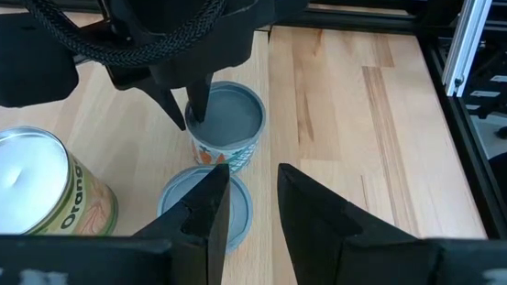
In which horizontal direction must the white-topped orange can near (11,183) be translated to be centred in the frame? Right.
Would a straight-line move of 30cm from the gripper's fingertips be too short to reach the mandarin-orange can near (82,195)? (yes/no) No.
